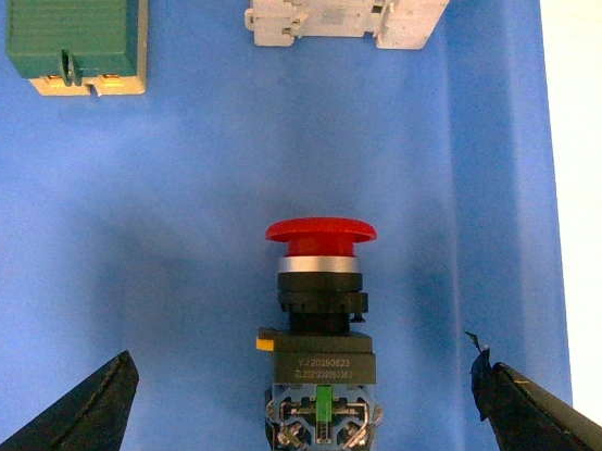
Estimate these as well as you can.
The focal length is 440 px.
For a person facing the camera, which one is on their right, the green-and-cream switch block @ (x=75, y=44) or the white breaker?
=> the green-and-cream switch block
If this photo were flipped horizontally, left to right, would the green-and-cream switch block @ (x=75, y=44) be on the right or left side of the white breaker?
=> right
